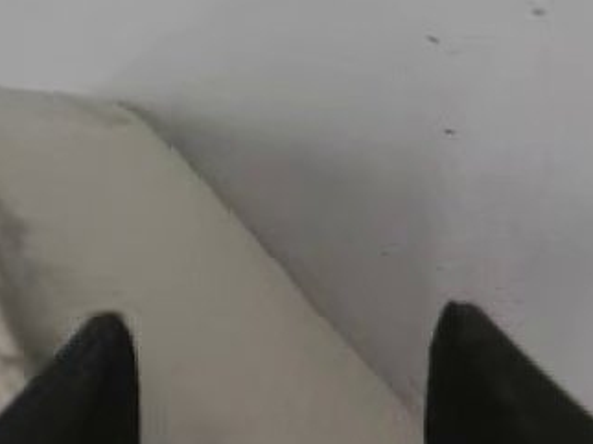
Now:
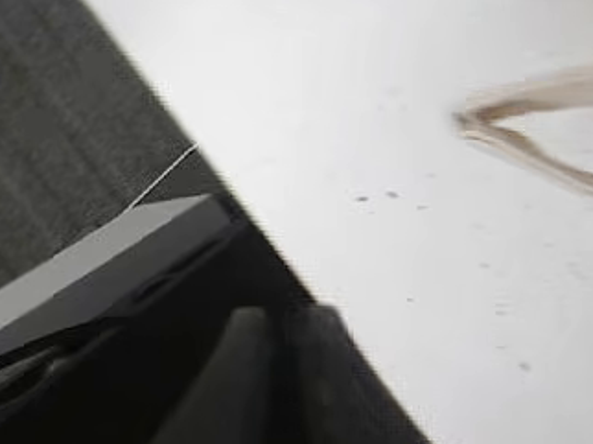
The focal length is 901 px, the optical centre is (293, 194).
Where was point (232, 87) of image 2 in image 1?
out of view
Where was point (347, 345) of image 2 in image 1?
on the gripper
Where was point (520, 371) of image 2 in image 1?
out of view
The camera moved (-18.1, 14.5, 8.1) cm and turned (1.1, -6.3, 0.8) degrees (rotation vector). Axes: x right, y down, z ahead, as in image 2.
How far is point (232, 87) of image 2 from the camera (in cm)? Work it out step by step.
Same point in image 1: out of view, so can't triangulate
Depth by eye ≈ 28.0 cm
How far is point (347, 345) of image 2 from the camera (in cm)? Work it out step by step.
Same point in image 1: it moves with the camera, so can't triangulate
Depth by eye ≈ 10.7 cm
